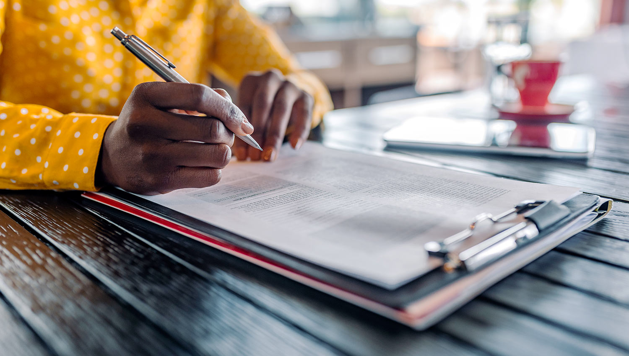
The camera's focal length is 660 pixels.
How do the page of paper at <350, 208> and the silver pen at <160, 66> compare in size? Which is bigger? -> page of paper
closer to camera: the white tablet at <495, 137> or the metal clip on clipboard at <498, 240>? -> metal clip on clipboard
